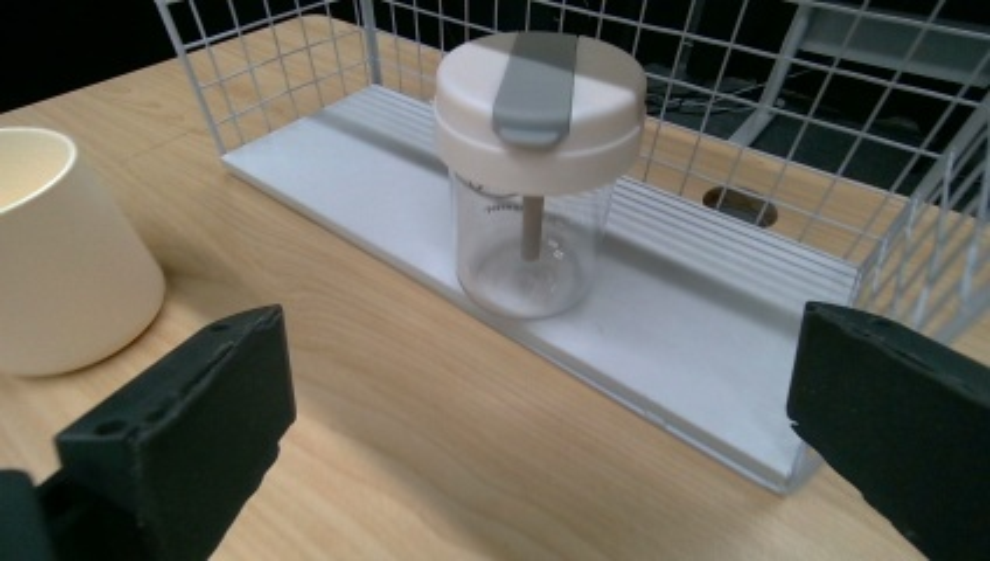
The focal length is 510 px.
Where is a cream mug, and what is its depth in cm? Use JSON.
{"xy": [80, 272], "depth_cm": 22.5}
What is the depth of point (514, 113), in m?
0.164
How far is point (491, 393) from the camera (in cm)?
24.1
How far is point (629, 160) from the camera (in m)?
0.187
